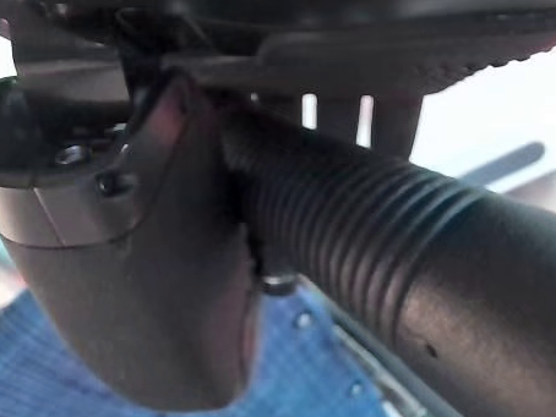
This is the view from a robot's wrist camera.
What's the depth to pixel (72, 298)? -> 68 millimetres
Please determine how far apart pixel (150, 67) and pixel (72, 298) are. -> 43 millimetres
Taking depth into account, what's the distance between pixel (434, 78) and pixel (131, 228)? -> 65 millimetres
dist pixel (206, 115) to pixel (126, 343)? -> 48 millimetres
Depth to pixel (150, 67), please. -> 61 millimetres
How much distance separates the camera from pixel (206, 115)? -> 72 millimetres
